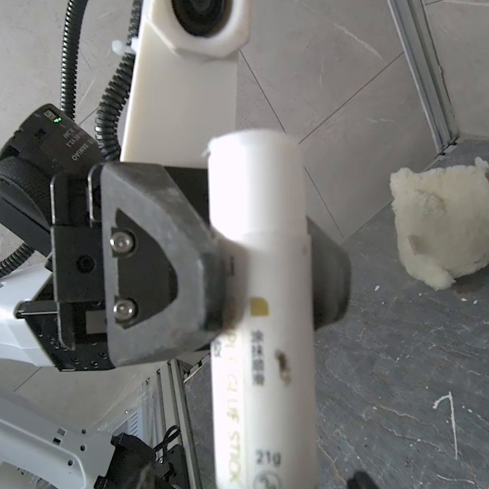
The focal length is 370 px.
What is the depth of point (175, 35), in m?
0.13
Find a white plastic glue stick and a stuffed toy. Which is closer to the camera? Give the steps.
White plastic glue stick: pixel (265, 409), depth ≈ 7.6 cm
Stuffed toy: pixel (458, 206), depth ≈ 45.8 cm
Depths: 7.6 < 45.8
Answer: white plastic glue stick
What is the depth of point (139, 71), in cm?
13.5
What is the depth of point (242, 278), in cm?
7.7
